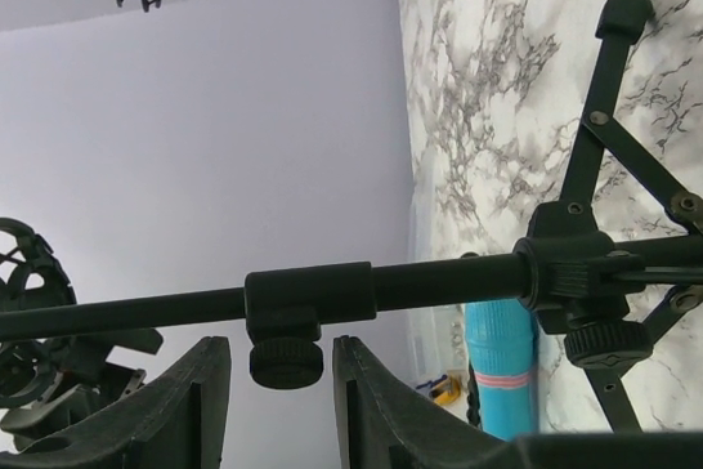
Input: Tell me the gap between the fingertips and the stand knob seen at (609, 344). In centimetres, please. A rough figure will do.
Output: 9 cm
